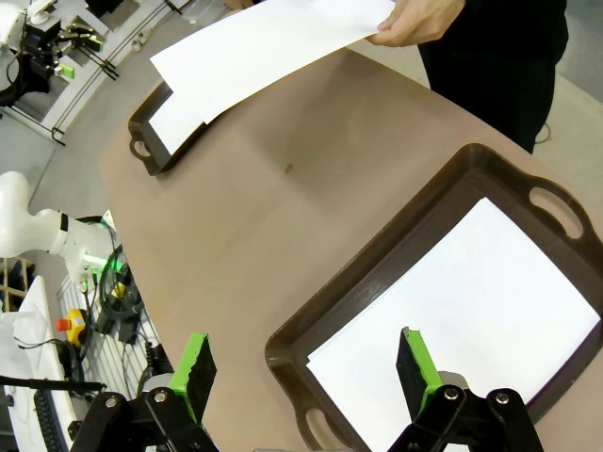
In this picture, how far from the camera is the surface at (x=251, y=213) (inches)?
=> 20.9 in.
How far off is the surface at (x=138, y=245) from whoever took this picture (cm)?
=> 63.7 cm.
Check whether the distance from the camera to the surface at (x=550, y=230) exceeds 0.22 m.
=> Yes.
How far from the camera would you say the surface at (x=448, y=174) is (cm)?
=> 38.7 cm.
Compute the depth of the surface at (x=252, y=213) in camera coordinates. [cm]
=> 52.9 cm.
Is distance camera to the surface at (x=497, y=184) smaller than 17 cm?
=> No.
